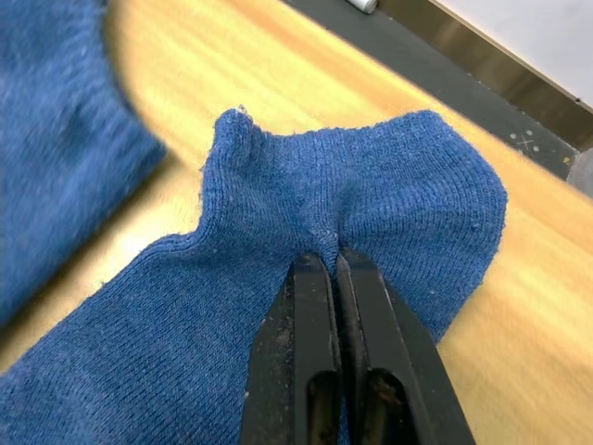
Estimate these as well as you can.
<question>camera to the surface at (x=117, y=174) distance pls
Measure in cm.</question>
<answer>Looking through the camera, the surface at (x=117, y=174) is about 10.8 cm away.</answer>
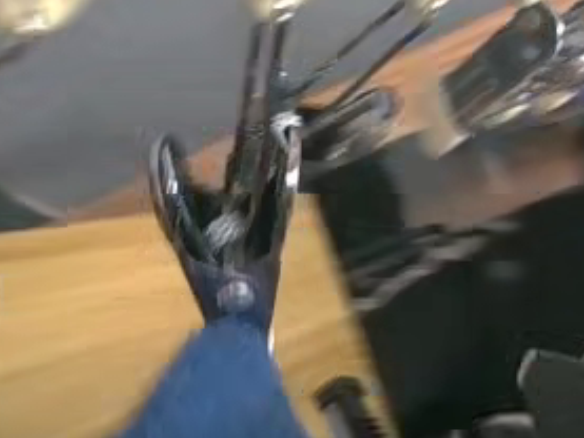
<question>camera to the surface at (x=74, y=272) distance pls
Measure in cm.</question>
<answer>Looking through the camera, the surface at (x=74, y=272) is about 41.8 cm away.</answer>
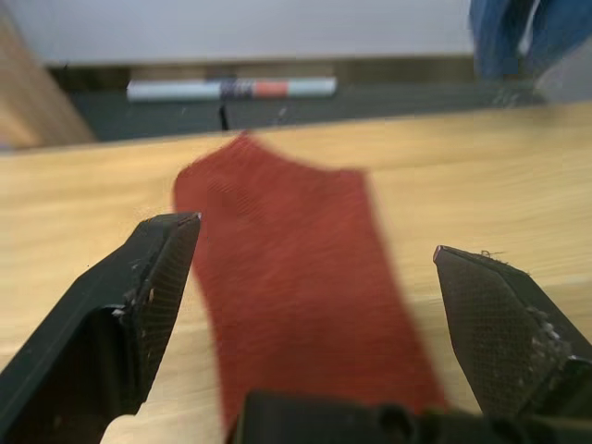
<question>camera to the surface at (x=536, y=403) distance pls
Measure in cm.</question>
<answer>Looking through the camera, the surface at (x=536, y=403) is about 6.5 cm away.</answer>
